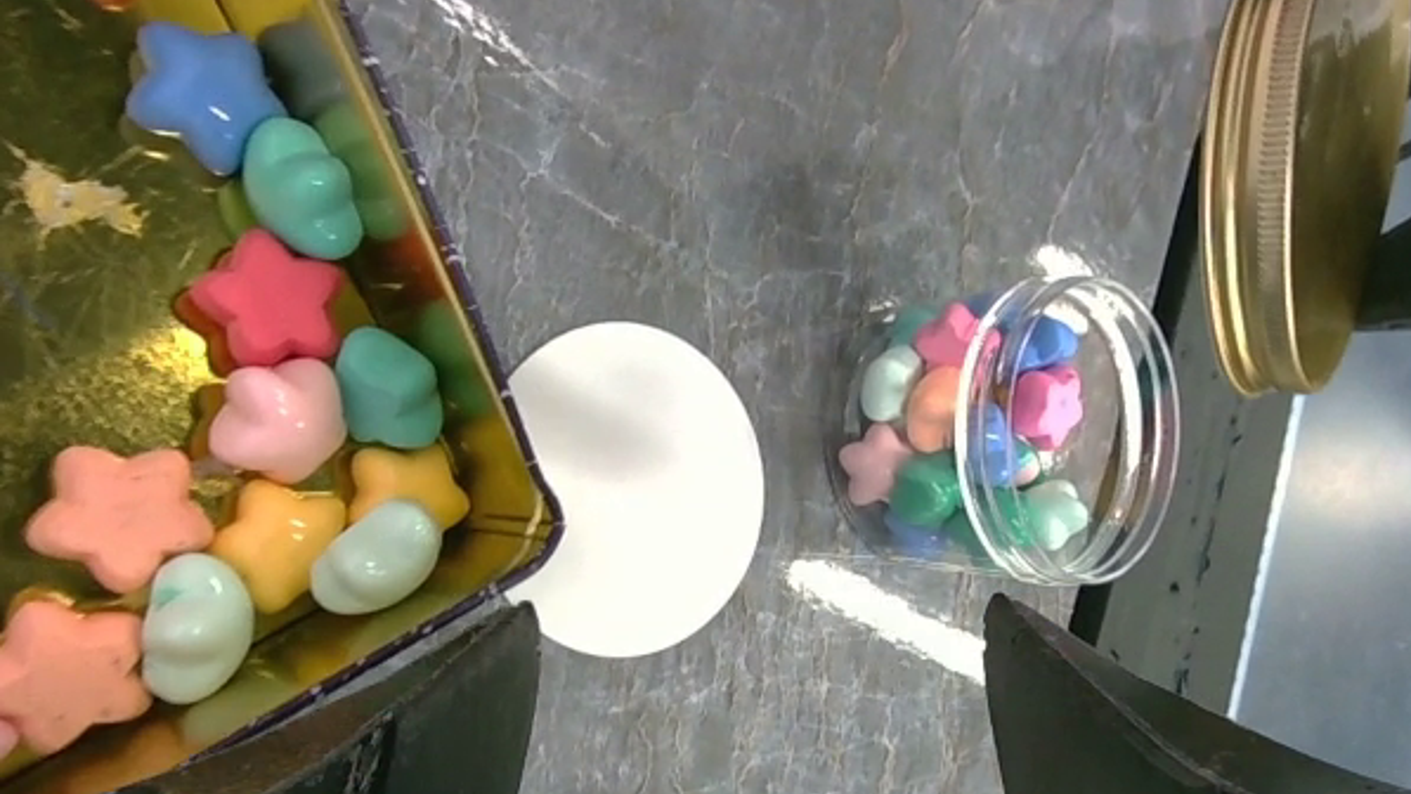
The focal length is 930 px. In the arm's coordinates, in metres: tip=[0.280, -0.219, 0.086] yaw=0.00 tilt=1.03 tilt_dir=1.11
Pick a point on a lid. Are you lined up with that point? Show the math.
Lid: pixel (1315, 46)
Where the gripper would land, going straight down: (555, 592)
Error right in the picture: about 0.060 m
Error up in the picture: about 0.088 m
Picture right, in the arm's axes = (cos(yaw), sin(yaw)) = (cos(0.00), sin(0.00)) = (1.000, 0.000)
Picture up, in the arm's axes = (-sin(yaw), cos(yaw)) = (0.000, 1.000)
Move = error right * picture right + error up * picture up = 0.060 * (1.000, 0.000) + 0.088 * (0.000, 1.000) = (0.060, 0.088) m
Target = tip + move = (0.280, -0.219) + (0.060, 0.088) = (0.340, -0.131) m
Distance to move = sqrt(0.060^2 + 0.088^2) = 0.107 m
Lined up (within 0.02 m)? 0.107 >= 0.02, so no
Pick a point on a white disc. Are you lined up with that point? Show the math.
White disc: pixel (639, 426)
Where the gripper would land, going straight down: (555, 592)
Error right in the picture: about 0.022 m
Error up in the picture: about 0.040 m
Picture right, in the arm's axes = (cos(yaw), sin(yaw)) = (cos(0.00), sin(0.00)) = (1.000, 0.000)
Picture up, in the arm's axes = (-sin(yaw), cos(yaw)) = (0.000, 1.000)
Move = error right * picture right + error up * picture up = 0.022 * (1.000, 0.000) + 0.040 * (0.000, 1.000) = (0.022, 0.040) m
Target = tip + move = (0.280, -0.219) + (0.022, 0.040) = (0.302, -0.179) m
Distance to move = sqrt(0.022^2 + 0.040^2) = 0.046 m
Lined up (within 0.02 m)? 0.046 >= 0.02, so no
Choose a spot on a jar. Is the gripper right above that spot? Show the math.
Jar: pixel (1005, 443)
Where the gripper would land, going straight down: (555, 592)
Error right in the picture: about 0.107 m
Error up in the picture: about 0.036 m
Picture right, in the arm's axes = (cos(yaw), sin(yaw)) = (cos(0.00), sin(0.00)) = (1.000, 0.000)
Picture up, in the arm's axes = (-sin(yaw), cos(yaw)) = (0.000, 1.000)
Move = error right * picture right + error up * picture up = 0.107 * (1.000, 0.000) + 0.036 * (0.000, 1.000) = (0.107, 0.036) m
Target = tip + move = (0.280, -0.219) + (0.107, 0.036) = (0.387, -0.183) m
Distance to move = sqrt(0.107^2 + 0.036^2) = 0.113 m
Lined up (within 0.02 m)? 0.113 >= 0.02, so no
